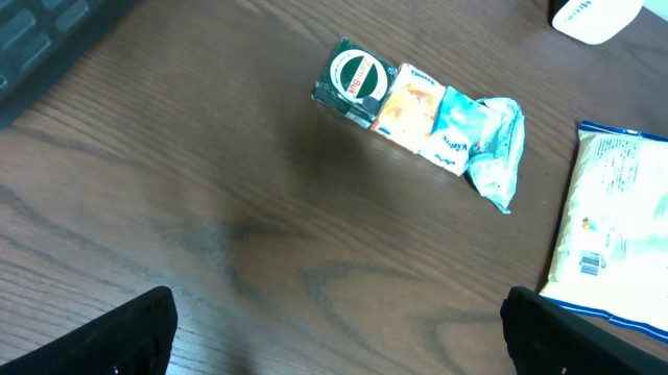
Left or right of the claw is the small barcode?
right
How far in the gripper's pointing direction does the small barcode lie beyond the fingertips? I need it in cm.
20.7
